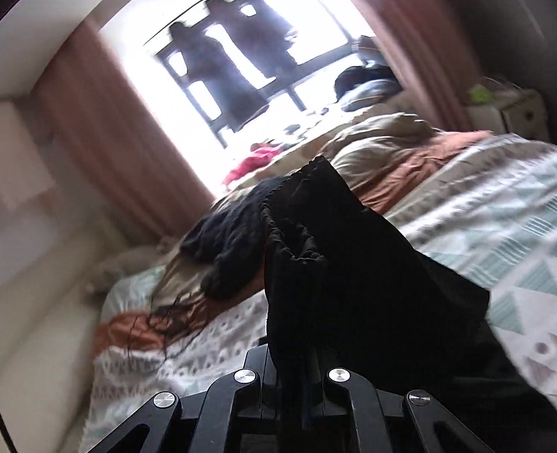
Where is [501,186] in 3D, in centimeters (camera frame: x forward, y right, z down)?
(38.8, 45.8, -10.1)

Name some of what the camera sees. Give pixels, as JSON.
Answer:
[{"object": "black garment", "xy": [351, 280]}, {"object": "bright window", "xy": [241, 60]}]

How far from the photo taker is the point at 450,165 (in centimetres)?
54.2

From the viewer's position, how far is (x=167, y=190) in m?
1.40

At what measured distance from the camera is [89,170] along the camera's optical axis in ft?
4.37

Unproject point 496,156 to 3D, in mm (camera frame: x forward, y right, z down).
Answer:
(464, 540, -200)

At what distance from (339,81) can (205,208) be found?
1.24m

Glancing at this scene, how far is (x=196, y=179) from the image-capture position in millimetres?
1367

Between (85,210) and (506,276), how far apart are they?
1.99 m

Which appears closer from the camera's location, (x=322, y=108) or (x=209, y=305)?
(x=209, y=305)

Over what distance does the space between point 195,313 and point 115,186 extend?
44.55 inches

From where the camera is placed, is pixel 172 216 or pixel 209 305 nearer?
pixel 209 305

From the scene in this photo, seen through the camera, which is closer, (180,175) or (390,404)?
(390,404)

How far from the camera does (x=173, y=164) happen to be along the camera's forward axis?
52.62 inches

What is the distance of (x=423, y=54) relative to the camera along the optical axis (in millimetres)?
982

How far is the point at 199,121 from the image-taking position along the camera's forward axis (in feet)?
7.16

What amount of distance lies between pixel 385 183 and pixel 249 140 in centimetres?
159.4

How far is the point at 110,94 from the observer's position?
1153 millimetres
